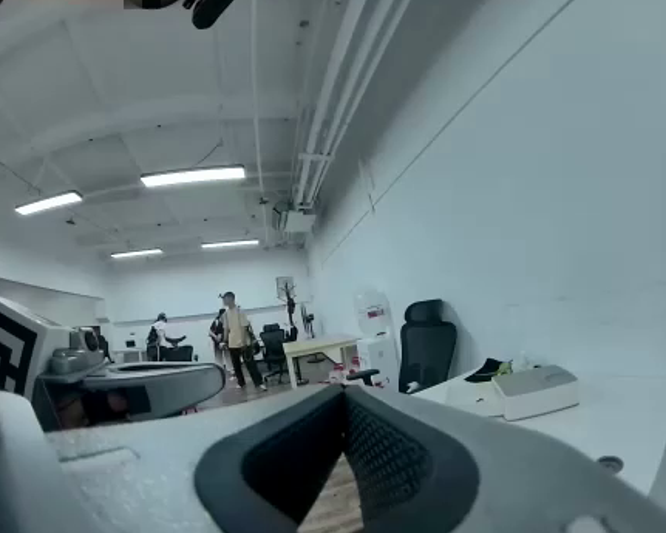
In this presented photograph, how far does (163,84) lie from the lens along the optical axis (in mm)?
1854

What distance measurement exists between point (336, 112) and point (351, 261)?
1.856 meters

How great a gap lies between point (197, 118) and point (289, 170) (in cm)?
169.8

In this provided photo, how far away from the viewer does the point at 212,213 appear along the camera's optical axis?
473.5 centimetres

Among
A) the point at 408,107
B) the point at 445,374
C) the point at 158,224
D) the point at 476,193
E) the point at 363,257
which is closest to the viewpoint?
the point at 476,193

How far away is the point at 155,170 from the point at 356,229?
10.943 feet

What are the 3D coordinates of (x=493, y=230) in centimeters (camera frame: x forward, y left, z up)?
(101.4, -80.0, 18.2)

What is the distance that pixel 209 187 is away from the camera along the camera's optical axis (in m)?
3.833

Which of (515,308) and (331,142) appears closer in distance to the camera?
(515,308)

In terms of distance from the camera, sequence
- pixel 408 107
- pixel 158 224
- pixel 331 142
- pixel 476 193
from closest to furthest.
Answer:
1. pixel 476 193
2. pixel 408 107
3. pixel 331 142
4. pixel 158 224

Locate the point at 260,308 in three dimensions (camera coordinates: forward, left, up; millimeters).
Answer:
(5569, 1779, -1013)

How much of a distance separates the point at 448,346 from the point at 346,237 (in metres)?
2.202

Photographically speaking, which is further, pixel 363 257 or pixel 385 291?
pixel 363 257

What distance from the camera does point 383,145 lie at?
1.998m

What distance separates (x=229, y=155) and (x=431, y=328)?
354.8cm

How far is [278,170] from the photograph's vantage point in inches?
150.21

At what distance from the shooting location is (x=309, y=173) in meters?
2.934

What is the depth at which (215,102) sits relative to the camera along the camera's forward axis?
228.7 cm

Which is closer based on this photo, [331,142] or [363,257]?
[331,142]

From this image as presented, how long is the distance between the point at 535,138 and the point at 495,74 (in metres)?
0.419

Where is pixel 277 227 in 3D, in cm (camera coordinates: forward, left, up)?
(488.1, 118.0, 81.7)

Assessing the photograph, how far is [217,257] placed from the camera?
558.8 centimetres

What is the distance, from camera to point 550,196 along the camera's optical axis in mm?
703
